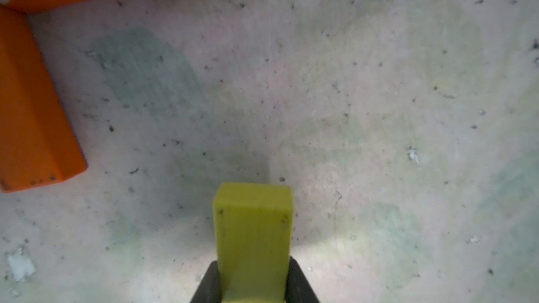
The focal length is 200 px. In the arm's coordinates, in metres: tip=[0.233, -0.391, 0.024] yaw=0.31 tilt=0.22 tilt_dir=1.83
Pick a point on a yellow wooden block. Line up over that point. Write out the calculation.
Yellow wooden block: at (256, 241)
Spot straight below the gripper: (252, 263)
Offset right in the image ≈ 0.001 m
Offset up in the image ≈ 0.023 m
Image right, in the arm's axes = (cos(yaw), sin(yaw)) = (cos(0.31), sin(0.31)) = (0.952, 0.305)
Image up, in the arm's axes = (-sin(yaw), cos(yaw)) = (-0.305, 0.952)
Move = offset right × image right + offset up × image up = 0.001 × (0.952, 0.305) + 0.023 × (-0.305, 0.952) = (-0.006, 0.022) m
New position = tip + move = (0.233, -0.391) + (-0.006, 0.022) = (0.227, -0.369) m
Length of the move = √((-0.006)² + 0.022²) = 0.023 m
Lined up already (within 0.02 m)? 0.023 ≥ 0.02, so no
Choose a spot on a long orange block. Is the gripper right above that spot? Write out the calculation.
Long orange block: at (19, 129)
Spot straight below the gripper: (252, 263)
Offset right in the image ≈ -0.087 m
Offset up in the image ≈ 0.059 m
Image right, in the arm's axes = (cos(yaw), sin(yaw)) = (cos(0.31), sin(0.31)) = (0.952, 0.305)
Image up, in the arm's axes = (-sin(yaw), cos(yaw)) = (-0.305, 0.952)
Move = offset right × image right + offset up × image up = -0.087 × (0.952, 0.305) + 0.059 × (-0.305, 0.952) = (-0.101, 0.030) m
New position = tip + move = (0.233, -0.391) + (-0.101, 0.030) = (0.132, -0.361) m
Length of the move = √((-0.101)² + 0.030²) = 0.105 m
Lined up (within 0.02 m)? 0.105 ≥ 0.02, so no
